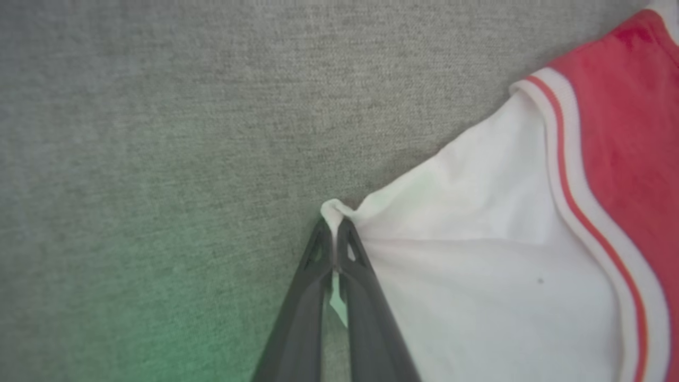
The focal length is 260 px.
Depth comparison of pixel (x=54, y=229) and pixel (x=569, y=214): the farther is pixel (x=569, y=214).
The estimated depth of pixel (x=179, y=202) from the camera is 7.7 cm.
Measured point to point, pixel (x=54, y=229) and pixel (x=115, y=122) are 3.6 cm apart.
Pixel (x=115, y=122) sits 7.3 cm from the camera.
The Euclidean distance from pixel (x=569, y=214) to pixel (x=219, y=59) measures 14.0 cm.
